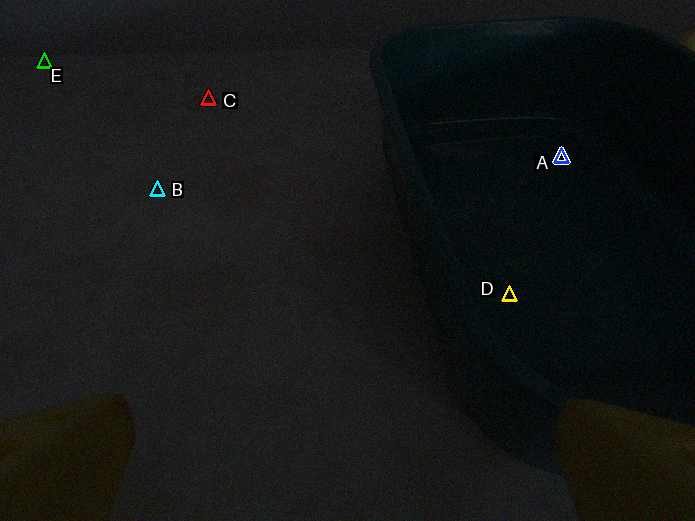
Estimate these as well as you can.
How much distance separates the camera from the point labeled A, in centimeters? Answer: 26.9 centimeters
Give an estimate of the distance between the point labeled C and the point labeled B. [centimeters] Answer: 10.9 centimeters
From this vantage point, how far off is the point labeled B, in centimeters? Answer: 25.0 centimeters
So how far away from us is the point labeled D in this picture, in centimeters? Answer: 19.6 centimeters
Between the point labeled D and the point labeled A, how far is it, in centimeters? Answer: 12.7 centimeters
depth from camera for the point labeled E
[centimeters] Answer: 36.7 centimeters
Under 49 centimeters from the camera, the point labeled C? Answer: Yes
